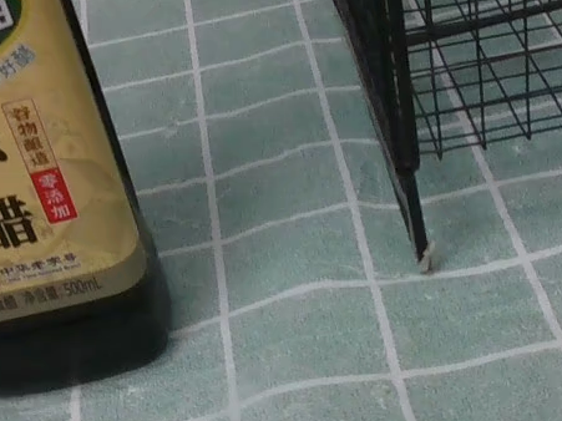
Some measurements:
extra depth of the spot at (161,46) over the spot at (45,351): 20 centimetres
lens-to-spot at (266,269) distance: 39 centimetres
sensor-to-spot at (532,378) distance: 33 centimetres
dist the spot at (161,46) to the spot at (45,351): 23 centimetres
